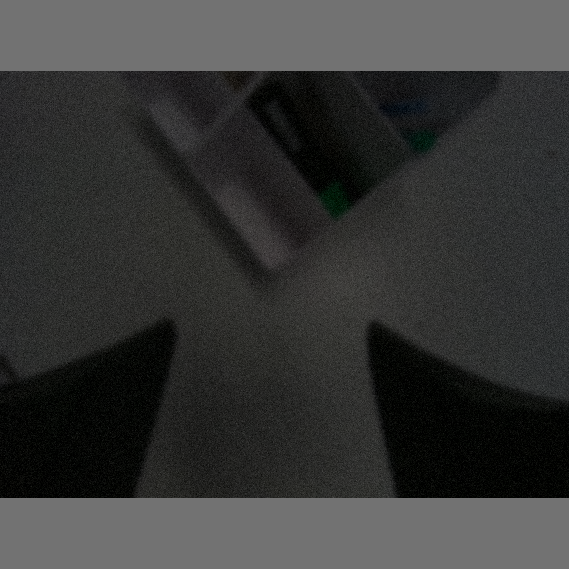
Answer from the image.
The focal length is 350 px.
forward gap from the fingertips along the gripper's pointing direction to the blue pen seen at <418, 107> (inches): 5.3
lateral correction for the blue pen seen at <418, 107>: right
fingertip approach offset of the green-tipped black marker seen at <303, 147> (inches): 5.1
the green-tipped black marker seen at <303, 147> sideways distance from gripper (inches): right by 0.7
